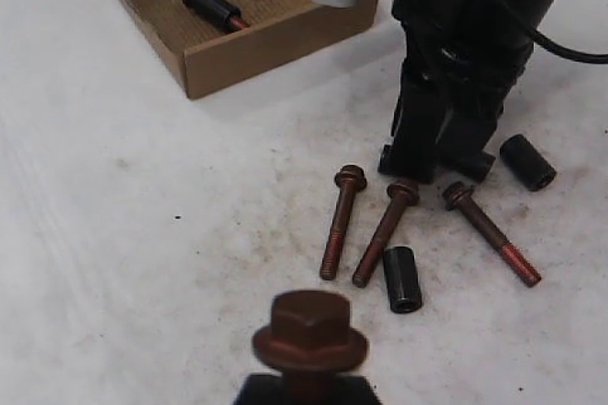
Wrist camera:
To grasp the spare black sleeve, the gripper must open about 18 millimeters.
A ruler laid along the spare black sleeve would read about 37 millimeters.
Seen from the camera, the spare black sleeve lies at a depth of 336 millimeters.
